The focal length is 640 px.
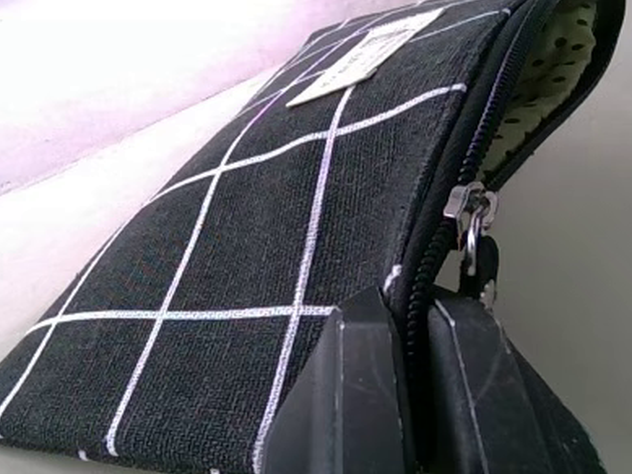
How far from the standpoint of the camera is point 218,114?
10.07 inches

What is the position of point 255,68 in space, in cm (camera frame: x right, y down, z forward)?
(-2.6, -7.3, 28.5)

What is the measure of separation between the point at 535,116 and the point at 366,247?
2.15 inches

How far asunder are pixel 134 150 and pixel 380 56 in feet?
0.36

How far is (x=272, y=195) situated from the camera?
149mm

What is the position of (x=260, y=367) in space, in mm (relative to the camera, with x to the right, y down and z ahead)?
(-10, 25, 120)

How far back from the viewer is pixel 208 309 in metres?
0.14

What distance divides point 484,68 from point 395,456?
0.278 ft

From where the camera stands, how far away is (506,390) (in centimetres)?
6.9

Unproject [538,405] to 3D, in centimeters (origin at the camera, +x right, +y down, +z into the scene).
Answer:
(2.4, 1.8, 6.8)

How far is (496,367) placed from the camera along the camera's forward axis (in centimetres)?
7.2

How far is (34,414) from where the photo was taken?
0.15 metres

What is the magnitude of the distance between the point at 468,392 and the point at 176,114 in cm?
20.9

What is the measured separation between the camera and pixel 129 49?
0.29 meters

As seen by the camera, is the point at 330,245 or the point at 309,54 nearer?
the point at 330,245

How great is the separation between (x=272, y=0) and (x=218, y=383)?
260 millimetres

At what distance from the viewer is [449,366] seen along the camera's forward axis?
0.242 ft

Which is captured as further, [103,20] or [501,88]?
[103,20]

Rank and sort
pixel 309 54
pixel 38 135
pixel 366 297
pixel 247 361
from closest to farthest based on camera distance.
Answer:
pixel 366 297
pixel 247 361
pixel 309 54
pixel 38 135

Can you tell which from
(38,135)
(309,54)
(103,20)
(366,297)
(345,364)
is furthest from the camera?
(103,20)

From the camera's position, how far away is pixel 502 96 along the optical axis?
4.65 inches

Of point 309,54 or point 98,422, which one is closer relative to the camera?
point 98,422

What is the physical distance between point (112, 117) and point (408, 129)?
6.30 inches
